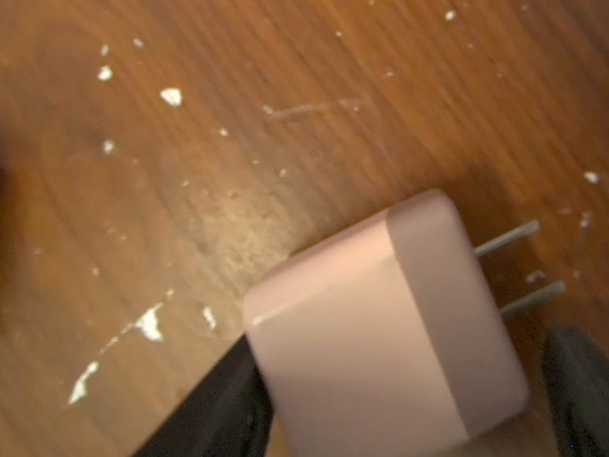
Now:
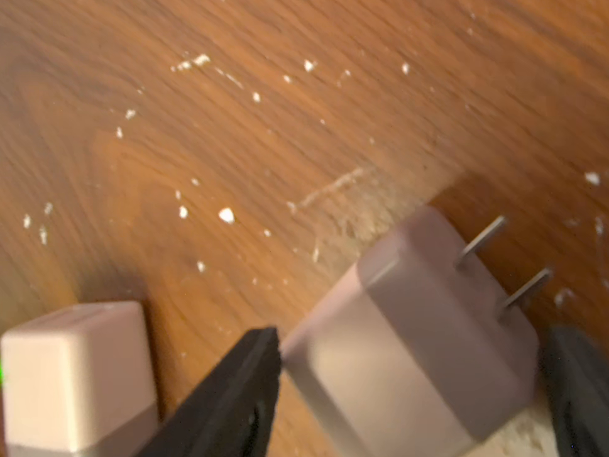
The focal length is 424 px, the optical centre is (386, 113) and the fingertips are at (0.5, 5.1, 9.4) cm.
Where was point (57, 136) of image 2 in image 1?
out of view
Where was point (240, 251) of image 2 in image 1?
[177, 143]
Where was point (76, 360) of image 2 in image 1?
out of view
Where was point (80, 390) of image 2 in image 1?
out of view
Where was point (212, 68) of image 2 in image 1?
out of view
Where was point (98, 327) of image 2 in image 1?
out of view
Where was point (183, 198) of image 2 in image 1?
[112, 57]
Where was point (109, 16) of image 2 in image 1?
out of view
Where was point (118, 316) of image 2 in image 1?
out of view
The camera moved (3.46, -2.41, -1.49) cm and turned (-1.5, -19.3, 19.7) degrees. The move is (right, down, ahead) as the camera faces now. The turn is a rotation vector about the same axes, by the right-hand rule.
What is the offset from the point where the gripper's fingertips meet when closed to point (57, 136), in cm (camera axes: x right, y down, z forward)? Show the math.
Same point in image 1: out of view, so can't triangulate
Estimated depth ≈ 15.8 cm
Right of the camera ≈ -12.4 cm
Down from the camera ≈ 0.8 cm
Offset = (right, down, depth) - fingertips = (-12.4, 0.8, 15.8) - (0.5, 5.1, 9.4) = (-12.9, -4.3, 6.4) cm
Would closing now pinch that exact spot? no
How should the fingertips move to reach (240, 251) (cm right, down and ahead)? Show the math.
Same point in image 1: (177, 143)
Lens distortion: small
Without the rotation = (177, 143) rotated by (1.5, 19.3, -19.7) degrees = (350, 169)
Shift in x = 350 - 240 = 110 px
Pixels from centre = 350 - 386 = -36 px
Depth = (focal length × move right - pixels from centre × move ahead) / shift = (424 × 3.46 - (-36) × (-1.49)) / 110 = (1467.04 - 53.64) / 110 = 1413.4 / 110 = 12.8 cm
Right of the camera ≈ -4.5 cm
Down from the camera ≈ 3.9 cm
Offset = (right, down, depth) - fingertips = (-4.5, 3.9, 12.8) - (0.5, 5.1, 9.4) = (-5.0, -1.2, 3.4) cm
Would closing now pinch that exact spot? no
